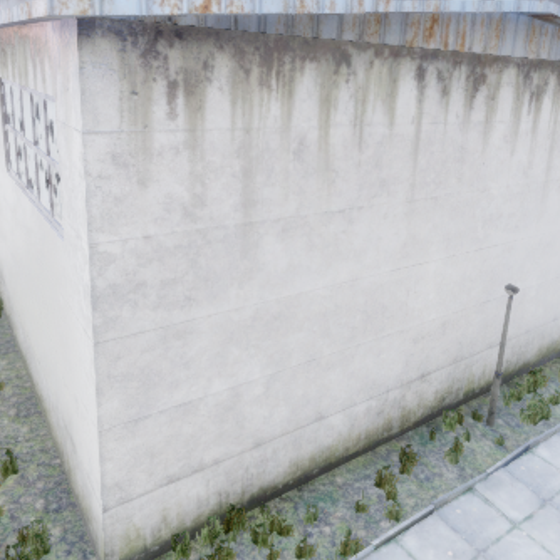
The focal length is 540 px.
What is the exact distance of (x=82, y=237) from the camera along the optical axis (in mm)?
6969

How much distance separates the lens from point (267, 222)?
8134mm

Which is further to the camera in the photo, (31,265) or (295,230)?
(31,265)

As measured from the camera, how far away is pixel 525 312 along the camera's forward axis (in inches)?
528

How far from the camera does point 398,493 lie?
34.6 ft

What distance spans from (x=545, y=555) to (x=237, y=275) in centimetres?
692

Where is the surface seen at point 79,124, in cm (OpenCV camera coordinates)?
(-236, -186, 631)

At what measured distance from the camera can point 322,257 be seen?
9003 millimetres

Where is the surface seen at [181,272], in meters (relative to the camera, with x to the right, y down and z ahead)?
(-1.35, -0.15, 7.66)

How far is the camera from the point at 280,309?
889cm

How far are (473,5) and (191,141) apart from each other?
5202 millimetres

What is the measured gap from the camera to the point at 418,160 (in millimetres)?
9472

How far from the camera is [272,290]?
8.66 meters

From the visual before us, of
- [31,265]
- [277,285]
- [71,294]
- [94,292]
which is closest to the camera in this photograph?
[94,292]

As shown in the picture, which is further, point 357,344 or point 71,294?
point 357,344

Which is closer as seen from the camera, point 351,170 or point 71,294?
point 71,294

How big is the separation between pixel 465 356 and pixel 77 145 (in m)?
9.59

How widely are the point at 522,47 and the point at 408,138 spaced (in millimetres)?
3500

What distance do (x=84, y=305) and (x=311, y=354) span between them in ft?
13.0

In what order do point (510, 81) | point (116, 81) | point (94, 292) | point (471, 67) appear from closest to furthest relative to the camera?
point (116, 81)
point (94, 292)
point (471, 67)
point (510, 81)

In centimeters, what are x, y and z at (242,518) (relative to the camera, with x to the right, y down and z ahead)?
(-59, 390, 967)

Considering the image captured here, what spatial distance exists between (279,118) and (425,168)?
341 centimetres

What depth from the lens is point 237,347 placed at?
28.5 ft
